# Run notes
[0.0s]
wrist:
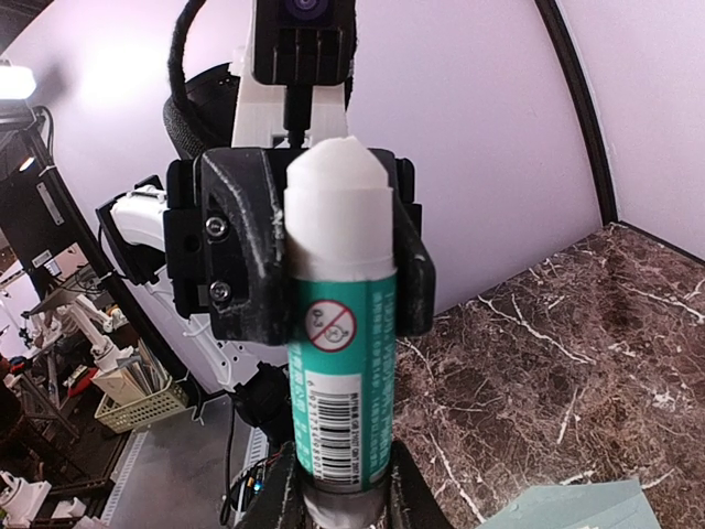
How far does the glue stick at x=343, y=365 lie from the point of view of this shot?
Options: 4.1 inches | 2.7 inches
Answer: 2.7 inches
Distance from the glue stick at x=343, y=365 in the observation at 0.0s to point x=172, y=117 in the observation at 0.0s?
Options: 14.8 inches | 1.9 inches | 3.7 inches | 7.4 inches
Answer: 7.4 inches
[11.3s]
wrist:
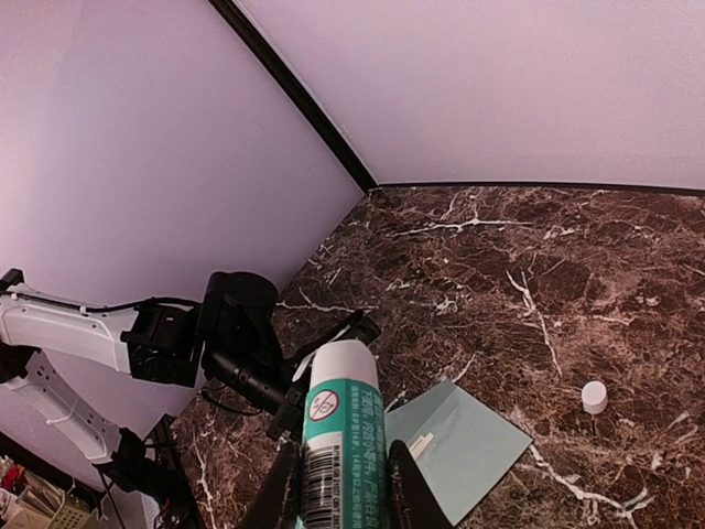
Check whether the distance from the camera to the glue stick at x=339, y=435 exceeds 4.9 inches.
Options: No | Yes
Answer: No
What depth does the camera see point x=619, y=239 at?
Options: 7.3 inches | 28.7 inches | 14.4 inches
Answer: 14.4 inches
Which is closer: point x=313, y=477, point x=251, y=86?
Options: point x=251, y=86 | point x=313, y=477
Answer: point x=313, y=477
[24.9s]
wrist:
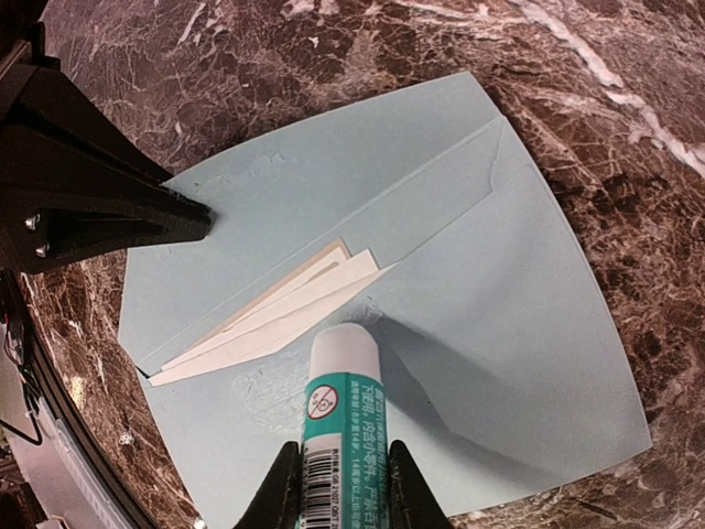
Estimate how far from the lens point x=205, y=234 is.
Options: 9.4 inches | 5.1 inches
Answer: 5.1 inches
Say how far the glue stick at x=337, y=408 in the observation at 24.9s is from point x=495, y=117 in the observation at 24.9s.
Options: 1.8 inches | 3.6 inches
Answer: 3.6 inches
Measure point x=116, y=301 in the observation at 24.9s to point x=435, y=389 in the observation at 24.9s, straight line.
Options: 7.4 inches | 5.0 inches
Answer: 7.4 inches
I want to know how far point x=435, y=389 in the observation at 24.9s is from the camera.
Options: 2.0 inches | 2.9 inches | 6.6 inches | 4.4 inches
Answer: 4.4 inches
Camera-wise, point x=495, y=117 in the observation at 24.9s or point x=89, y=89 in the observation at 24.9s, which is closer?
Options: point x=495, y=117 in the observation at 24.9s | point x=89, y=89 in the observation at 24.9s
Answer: point x=495, y=117 in the observation at 24.9s
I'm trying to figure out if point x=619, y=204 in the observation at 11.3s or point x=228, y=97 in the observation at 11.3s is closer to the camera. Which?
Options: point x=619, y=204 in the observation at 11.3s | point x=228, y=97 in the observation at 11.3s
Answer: point x=619, y=204 in the observation at 11.3s
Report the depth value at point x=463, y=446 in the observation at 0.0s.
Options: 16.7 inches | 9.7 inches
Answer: 16.7 inches
